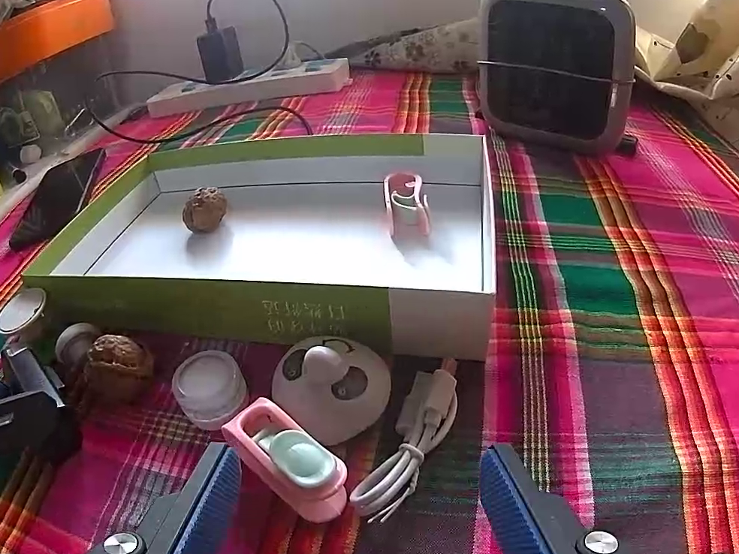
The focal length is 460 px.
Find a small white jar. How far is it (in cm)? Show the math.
Pixel: (209, 387)
Edge pixels: (181, 412), (238, 364)
Apparent size = sqrt((238 - 181)**2 + (412 - 364)**2) = 75 px
Physical size ~ 2.8 cm
Depth = focal length * physical size / apparent size = 460 * 2.8 / 75 = 17.2 cm
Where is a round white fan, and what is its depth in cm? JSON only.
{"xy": [333, 387], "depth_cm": 15.6}
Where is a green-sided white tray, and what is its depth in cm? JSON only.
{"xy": [435, 312], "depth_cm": 16.5}
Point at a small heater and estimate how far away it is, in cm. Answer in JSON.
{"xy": [555, 61], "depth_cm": 26.0}
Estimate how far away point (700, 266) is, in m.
0.20
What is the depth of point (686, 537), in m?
0.11
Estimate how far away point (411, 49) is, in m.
0.48
